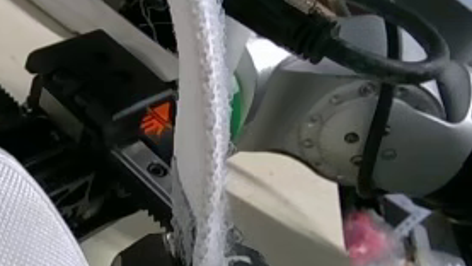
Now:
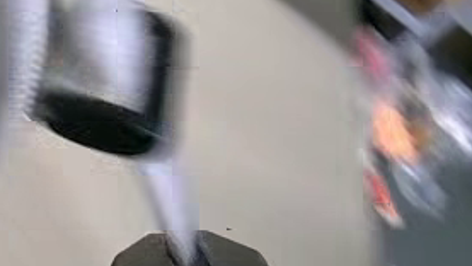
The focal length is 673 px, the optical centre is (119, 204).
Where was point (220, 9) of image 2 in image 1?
out of view
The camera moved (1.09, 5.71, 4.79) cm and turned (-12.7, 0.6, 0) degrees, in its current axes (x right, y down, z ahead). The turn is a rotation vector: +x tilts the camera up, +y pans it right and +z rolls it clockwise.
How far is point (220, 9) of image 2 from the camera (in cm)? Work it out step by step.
Same point in image 1: out of view, so can't triangulate
Estimated depth ≈ 22.4 cm
